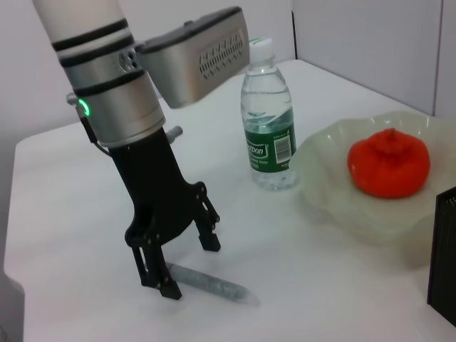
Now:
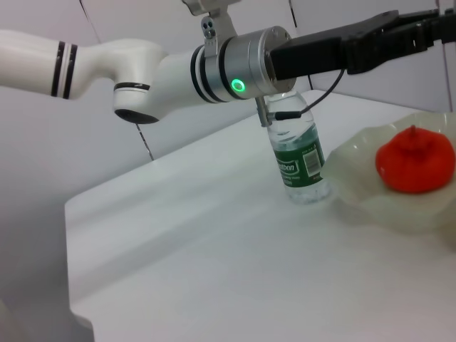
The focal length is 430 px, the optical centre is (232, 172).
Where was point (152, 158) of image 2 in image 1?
hidden
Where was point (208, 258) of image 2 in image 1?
hidden
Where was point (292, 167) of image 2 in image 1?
[261, 150]
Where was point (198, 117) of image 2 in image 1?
hidden
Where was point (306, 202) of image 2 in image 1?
[270, 189]
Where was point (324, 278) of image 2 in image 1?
[275, 278]
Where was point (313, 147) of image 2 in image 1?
[286, 133]
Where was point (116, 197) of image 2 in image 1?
[72, 147]
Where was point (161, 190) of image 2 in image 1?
hidden
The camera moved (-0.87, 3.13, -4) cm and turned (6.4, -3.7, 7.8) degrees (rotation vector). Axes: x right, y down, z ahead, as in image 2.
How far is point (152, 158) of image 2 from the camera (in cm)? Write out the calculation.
Same point in image 1: hidden, so can't triangulate
Estimated depth ≈ 93.5 cm
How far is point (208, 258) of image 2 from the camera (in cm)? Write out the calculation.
Same point in image 1: hidden, so can't triangulate
Estimated depth ≈ 52.8 cm
